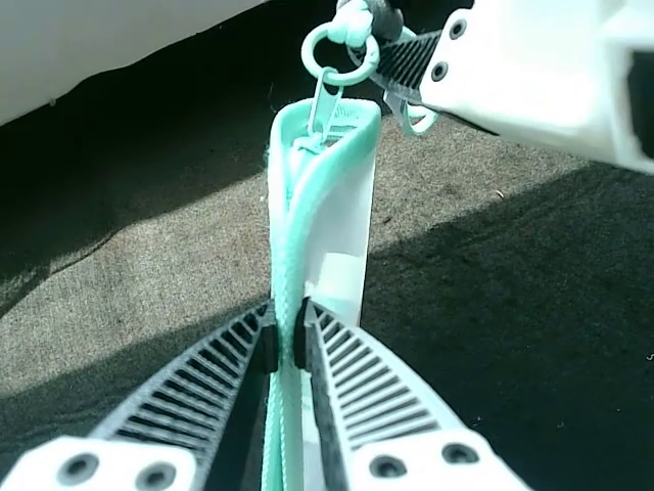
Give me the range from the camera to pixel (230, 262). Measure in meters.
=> Its depth is about 0.384 meters.
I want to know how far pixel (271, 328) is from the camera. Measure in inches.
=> About 5.1 inches.
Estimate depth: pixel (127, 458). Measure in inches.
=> Roughly 2.9 inches from the viewpoint.
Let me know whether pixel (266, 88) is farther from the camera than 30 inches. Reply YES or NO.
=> NO
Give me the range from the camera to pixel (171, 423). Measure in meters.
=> 0.088 meters, roughly.
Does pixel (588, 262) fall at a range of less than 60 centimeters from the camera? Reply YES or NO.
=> YES
